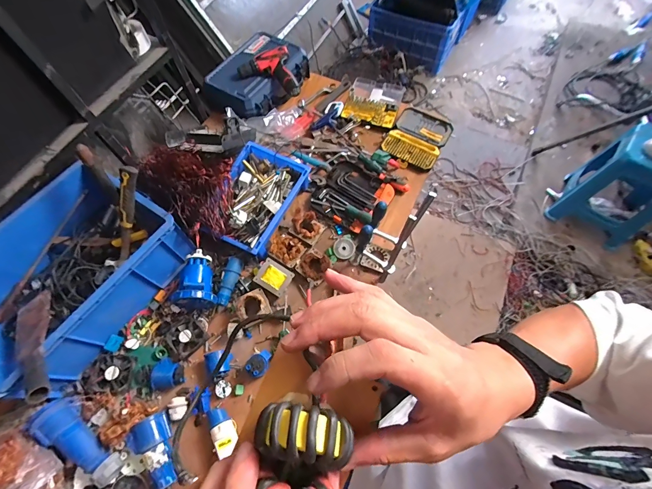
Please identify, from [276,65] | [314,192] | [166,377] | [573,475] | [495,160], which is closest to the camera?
[573,475]

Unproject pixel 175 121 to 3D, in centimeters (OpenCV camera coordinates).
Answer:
(-69.5, -57.0, 145.7)

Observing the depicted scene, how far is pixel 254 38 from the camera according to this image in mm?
1221

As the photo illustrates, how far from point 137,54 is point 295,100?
52.0 cm

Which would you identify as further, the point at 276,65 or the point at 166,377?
the point at 276,65

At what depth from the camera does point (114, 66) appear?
96.0 centimetres

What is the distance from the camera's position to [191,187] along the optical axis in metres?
0.80

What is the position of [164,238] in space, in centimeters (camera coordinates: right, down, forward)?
(-39.7, -1.6, 77.7)

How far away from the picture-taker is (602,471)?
0.697ft

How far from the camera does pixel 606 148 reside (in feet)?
6.89

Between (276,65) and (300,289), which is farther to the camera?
(276,65)

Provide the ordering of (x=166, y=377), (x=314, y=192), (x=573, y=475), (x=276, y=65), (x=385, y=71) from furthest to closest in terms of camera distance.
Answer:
(x=385, y=71), (x=276, y=65), (x=314, y=192), (x=166, y=377), (x=573, y=475)

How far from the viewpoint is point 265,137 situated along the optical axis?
1.05 meters

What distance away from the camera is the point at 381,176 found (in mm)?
1009

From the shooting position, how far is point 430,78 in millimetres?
2531

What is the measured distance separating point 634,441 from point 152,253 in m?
0.86

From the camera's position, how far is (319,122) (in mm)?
1119

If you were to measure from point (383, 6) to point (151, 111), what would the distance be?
1922 millimetres

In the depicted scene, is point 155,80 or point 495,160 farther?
point 495,160

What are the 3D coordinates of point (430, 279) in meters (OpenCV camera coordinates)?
(0.542, 0.184, 1.638)

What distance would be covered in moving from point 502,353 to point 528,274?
1775mm

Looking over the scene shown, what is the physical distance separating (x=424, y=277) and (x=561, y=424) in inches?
49.89

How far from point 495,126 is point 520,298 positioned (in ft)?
4.26
